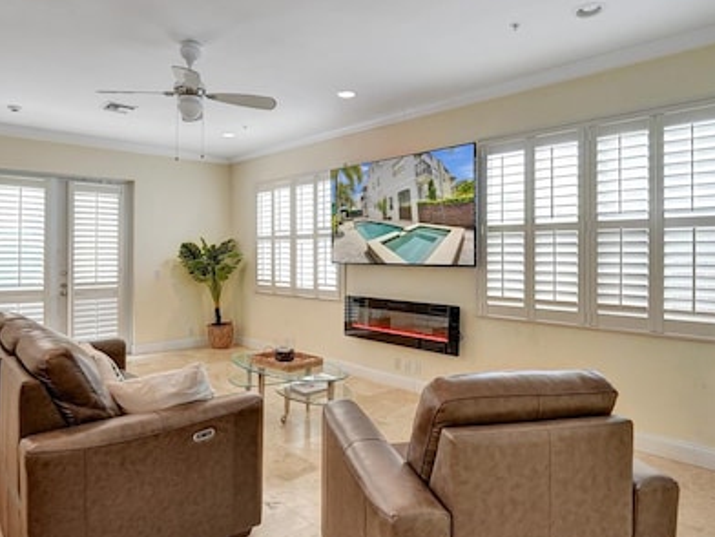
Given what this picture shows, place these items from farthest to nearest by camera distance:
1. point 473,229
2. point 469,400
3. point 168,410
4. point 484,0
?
1. point 473,229
2. point 484,0
3. point 168,410
4. point 469,400

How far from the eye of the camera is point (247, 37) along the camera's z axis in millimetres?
3396

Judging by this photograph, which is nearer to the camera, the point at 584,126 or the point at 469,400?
the point at 469,400

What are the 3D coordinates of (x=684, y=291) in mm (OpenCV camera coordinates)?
(2126, 144, 3490)

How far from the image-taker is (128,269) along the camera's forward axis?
6777 millimetres

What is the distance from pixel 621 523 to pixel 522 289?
2.80m

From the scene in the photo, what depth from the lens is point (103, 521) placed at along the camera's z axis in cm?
202

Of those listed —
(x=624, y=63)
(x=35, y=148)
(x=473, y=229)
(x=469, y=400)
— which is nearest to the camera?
(x=469, y=400)

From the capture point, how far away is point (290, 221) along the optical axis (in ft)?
21.7

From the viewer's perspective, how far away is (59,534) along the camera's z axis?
1.93 m

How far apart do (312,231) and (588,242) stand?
328 cm

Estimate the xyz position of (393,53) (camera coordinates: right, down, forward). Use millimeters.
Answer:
(252, -1535, 3723)

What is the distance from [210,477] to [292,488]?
2.82ft

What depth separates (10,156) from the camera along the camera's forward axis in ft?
18.8

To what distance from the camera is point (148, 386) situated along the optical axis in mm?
2303

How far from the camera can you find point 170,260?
7.06m

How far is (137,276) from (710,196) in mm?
6139

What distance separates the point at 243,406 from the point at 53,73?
331cm

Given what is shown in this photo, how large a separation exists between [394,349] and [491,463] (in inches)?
151

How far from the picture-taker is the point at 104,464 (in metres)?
2.01

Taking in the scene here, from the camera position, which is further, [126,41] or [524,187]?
[524,187]

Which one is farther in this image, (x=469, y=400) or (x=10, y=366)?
(x=10, y=366)

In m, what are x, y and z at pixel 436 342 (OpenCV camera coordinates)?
(0.73, 0.67, 4.88)
